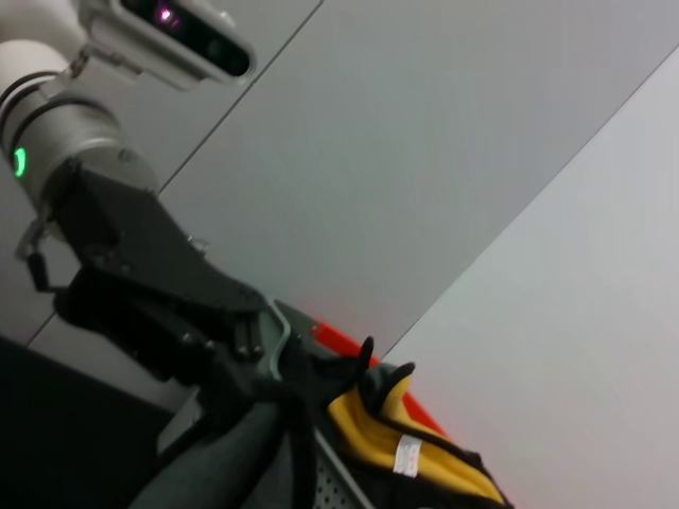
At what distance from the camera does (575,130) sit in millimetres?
807

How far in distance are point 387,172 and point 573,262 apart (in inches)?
9.59

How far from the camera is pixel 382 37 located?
24.88 inches

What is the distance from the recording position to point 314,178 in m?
0.674

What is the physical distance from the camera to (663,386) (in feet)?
2.090

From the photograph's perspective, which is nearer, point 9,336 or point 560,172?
point 9,336

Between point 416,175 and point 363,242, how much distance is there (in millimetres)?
98

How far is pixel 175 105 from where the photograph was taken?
1.889ft

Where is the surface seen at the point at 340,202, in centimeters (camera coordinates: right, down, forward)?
(-0.7, -6.0, 70.3)

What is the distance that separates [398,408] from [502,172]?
1.213 feet

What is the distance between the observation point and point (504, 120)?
0.751m

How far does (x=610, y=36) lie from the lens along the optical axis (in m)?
0.764

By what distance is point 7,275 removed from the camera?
1.934 feet

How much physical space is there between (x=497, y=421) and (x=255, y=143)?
40.1 cm

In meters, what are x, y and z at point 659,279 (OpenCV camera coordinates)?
(0.331, 0.024, 0.686)

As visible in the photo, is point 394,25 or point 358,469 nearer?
point 358,469

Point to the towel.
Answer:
(228, 457)

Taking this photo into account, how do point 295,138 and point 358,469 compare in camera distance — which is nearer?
point 358,469
